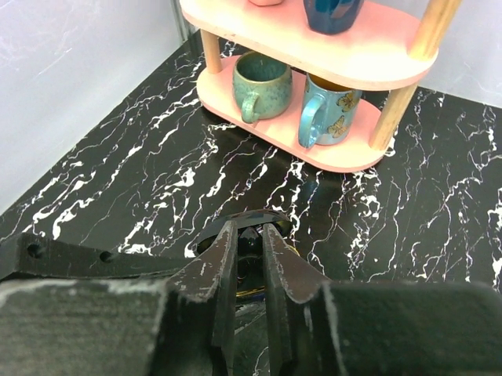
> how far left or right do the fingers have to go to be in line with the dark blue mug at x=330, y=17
3.8 inches right
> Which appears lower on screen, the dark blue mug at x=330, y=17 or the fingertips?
the fingertips
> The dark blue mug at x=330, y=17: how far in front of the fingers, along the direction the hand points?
roughly 12.7 inches
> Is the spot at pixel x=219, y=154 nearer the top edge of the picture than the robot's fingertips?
yes
